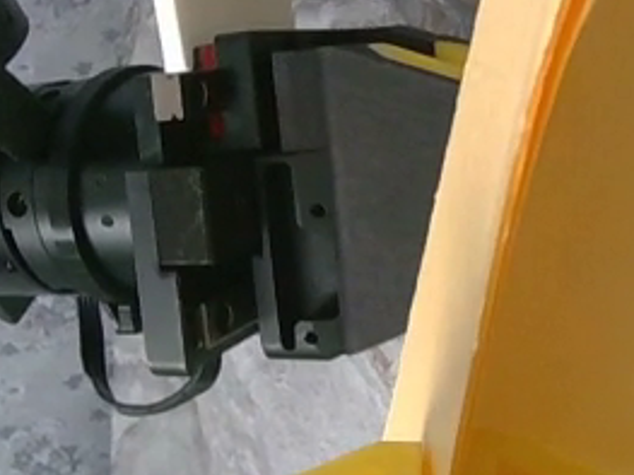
point 34,3 depth: 26.9 inches
distance from camera to point 92,251: 8.8 inches
viewer distance to point 39,235: 8.9 inches
real distance point 34,3 to point 39,235: 19.9 inches
camera depth of point 307,37: 7.8 inches
